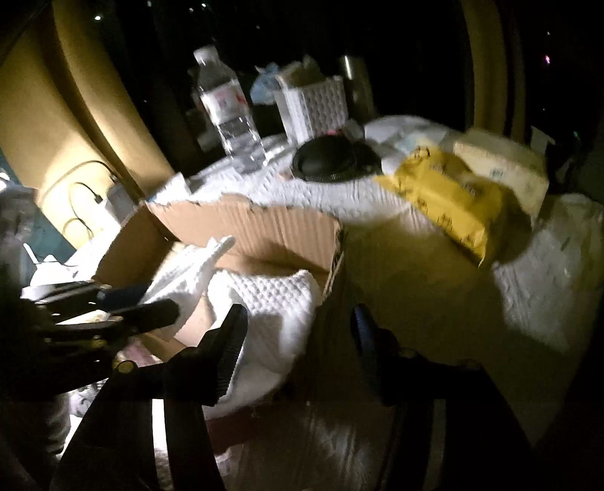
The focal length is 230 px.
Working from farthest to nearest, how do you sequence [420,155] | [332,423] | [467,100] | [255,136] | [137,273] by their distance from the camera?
1. [467,100]
2. [255,136]
3. [137,273]
4. [420,155]
5. [332,423]

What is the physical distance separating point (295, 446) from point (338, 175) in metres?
0.286

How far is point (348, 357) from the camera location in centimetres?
15.4

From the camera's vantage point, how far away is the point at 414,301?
0.557ft

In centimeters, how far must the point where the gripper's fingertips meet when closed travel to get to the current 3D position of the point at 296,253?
7.5

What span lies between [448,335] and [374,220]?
0.459 ft

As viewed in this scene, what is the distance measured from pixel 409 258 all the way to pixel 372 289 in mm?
48

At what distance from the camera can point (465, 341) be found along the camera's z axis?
0.134m

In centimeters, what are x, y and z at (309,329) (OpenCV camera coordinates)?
(0.6, 4.2, 11.3)

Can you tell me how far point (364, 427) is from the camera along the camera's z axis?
0.117 m

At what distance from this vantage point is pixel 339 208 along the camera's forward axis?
0.863ft

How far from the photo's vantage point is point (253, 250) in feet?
0.726

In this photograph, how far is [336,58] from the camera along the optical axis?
319mm

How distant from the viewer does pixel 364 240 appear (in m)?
0.223

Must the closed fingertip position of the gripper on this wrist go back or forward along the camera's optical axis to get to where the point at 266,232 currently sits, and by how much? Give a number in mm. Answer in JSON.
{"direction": "forward", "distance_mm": 65}

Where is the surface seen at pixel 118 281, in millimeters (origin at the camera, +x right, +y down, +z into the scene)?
(-230, 45, 228)

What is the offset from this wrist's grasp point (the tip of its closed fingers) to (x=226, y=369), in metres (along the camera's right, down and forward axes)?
(-0.030, 0.013, -0.049)

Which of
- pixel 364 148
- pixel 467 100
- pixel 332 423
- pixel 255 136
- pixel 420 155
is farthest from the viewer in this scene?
pixel 467 100

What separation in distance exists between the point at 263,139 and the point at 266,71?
0.536ft

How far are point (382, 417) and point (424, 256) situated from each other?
143 millimetres

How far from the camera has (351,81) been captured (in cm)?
33.5

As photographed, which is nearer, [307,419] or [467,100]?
[307,419]

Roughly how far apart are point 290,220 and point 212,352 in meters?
0.116

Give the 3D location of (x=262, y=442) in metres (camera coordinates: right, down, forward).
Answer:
(-0.026, 0.141, 0.122)

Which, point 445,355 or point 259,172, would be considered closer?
point 445,355

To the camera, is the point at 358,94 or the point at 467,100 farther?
the point at 467,100

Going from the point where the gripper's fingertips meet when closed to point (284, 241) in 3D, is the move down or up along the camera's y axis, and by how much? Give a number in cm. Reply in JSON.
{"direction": "up", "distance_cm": 4.1}
